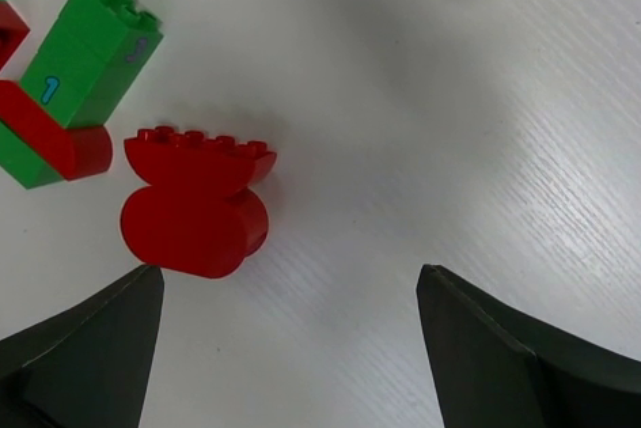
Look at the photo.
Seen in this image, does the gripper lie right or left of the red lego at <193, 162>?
right

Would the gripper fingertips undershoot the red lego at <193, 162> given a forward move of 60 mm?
Yes

